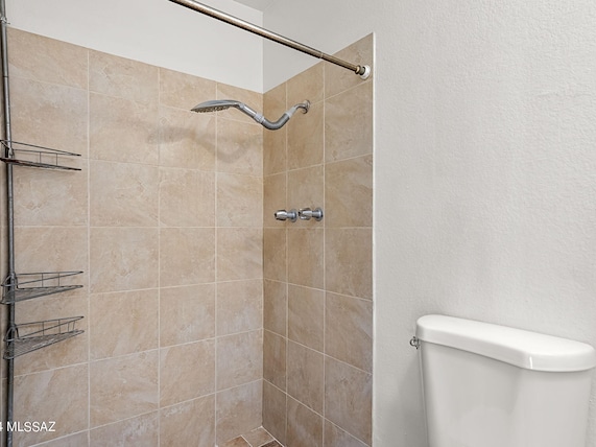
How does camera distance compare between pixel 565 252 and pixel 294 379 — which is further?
pixel 294 379

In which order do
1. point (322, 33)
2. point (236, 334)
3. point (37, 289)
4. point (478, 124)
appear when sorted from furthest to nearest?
point (236, 334), point (322, 33), point (37, 289), point (478, 124)

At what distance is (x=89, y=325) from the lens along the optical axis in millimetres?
1237

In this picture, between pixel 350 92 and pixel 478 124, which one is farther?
pixel 350 92

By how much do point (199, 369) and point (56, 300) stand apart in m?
0.65

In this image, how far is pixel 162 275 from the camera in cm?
139

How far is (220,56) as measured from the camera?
157cm

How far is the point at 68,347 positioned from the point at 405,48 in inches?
61.1

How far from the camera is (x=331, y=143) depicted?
4.20 ft

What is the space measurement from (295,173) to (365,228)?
0.47 metres

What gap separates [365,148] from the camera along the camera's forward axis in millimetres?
1139

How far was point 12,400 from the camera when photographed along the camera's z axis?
1055mm

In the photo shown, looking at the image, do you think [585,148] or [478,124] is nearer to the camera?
[585,148]

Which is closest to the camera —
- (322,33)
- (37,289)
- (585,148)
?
(585,148)

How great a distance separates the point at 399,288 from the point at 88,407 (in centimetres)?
122

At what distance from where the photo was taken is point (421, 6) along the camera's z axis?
97cm

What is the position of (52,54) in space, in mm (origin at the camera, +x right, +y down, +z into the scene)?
(-887, -610, 1181)

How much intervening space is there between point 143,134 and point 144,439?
1.26 m

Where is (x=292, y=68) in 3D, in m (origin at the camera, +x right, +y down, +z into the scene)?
(-0.02, -0.70, 1.48)

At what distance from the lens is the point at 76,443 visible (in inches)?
47.4

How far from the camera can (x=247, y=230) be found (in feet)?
5.40

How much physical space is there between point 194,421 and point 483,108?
1633 millimetres

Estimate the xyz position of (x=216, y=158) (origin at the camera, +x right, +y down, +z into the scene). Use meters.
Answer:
(-0.38, -0.31, 1.54)
